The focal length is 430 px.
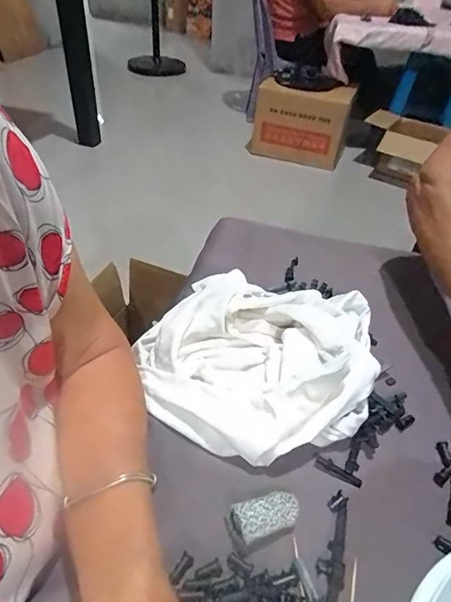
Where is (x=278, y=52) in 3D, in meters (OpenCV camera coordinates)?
(0.245, -1.147, 1.964)

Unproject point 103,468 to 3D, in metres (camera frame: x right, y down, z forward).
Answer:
(-0.073, 0.101, 0.256)

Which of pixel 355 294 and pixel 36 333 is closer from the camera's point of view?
pixel 36 333

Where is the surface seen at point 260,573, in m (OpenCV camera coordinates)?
(0.022, 0.169, 0.264)

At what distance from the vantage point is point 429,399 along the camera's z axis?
1.218 ft

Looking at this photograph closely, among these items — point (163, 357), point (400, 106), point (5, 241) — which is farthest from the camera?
point (400, 106)

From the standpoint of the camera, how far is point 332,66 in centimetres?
182.7

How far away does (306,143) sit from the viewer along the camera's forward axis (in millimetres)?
1804

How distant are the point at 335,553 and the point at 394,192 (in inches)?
68.85

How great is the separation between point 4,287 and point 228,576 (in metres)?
0.215

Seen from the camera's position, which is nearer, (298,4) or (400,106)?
(298,4)

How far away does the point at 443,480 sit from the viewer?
1.029ft

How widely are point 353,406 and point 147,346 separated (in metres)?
0.183

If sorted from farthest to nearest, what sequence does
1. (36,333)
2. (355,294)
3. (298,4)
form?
1. (298,4)
2. (355,294)
3. (36,333)

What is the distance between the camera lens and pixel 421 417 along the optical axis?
1.174 feet

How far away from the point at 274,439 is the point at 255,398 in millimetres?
34

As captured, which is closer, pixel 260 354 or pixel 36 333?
pixel 36 333

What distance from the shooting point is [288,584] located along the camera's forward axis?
260 millimetres

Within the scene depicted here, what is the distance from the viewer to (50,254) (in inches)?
9.97

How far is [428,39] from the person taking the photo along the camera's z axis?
170.7 cm

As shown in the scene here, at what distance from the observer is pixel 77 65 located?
1688mm

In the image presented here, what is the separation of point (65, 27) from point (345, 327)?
179.9 cm
